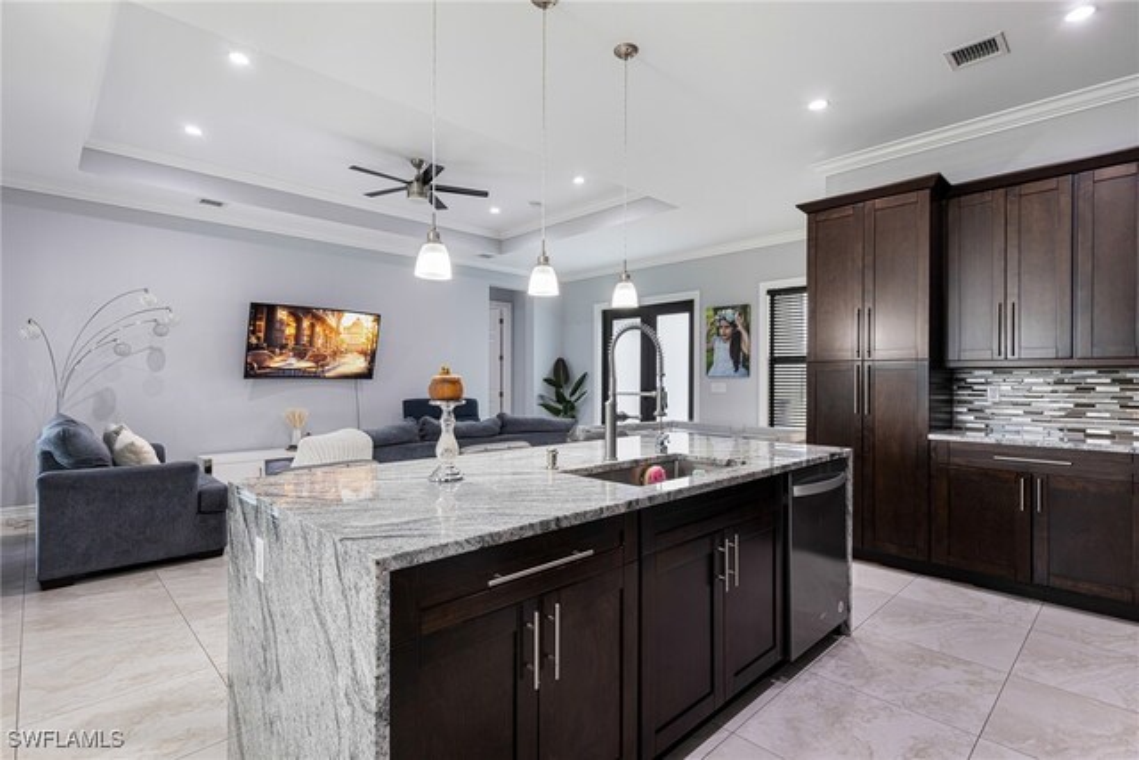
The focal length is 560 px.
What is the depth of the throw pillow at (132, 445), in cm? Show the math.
Edges: (111, 453), (157, 453)
Actual size ~ 31.6 cm
Size in the image = 157 - 111 = 46 px
Distance = focal length * actual size / size in the image = 560 * 31.6 / 46 = 384.7 cm
